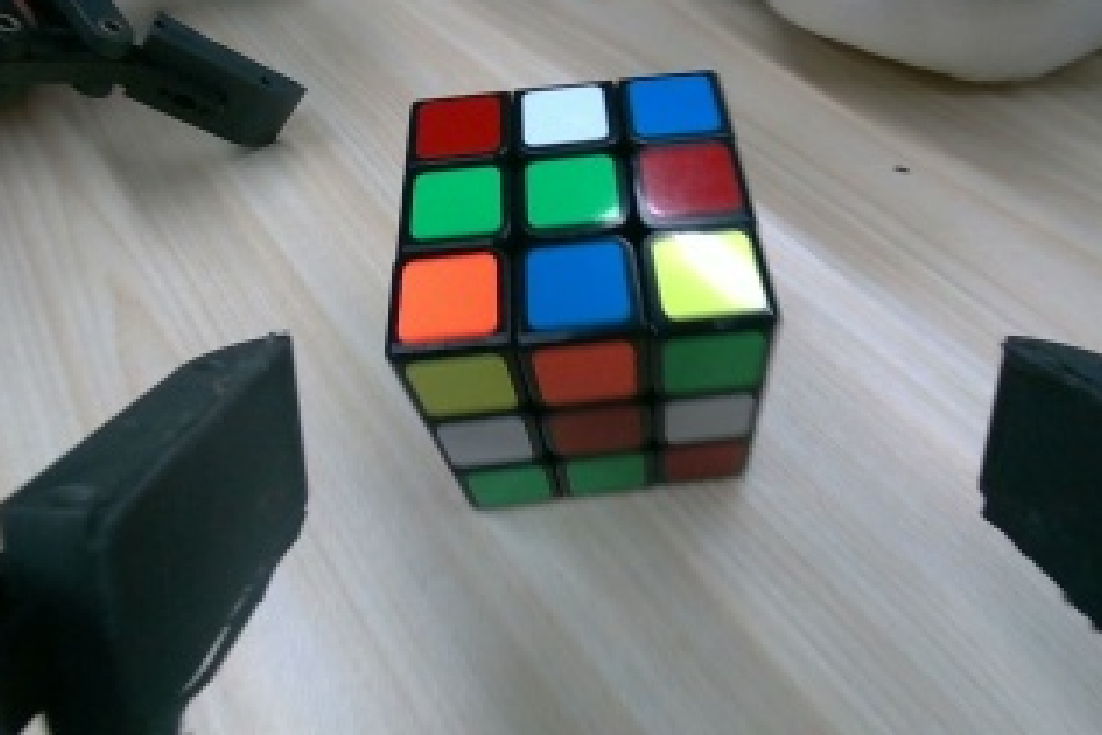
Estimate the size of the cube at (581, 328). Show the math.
True size: about 7.5 cm
Endpoints: (551, 90), (603, 493)
Apparent size = sqrt((603 - 551)^2 + (493 - 90)^2) = 406 px
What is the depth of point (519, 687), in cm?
13.2
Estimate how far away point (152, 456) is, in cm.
6.1
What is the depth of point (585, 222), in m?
0.117
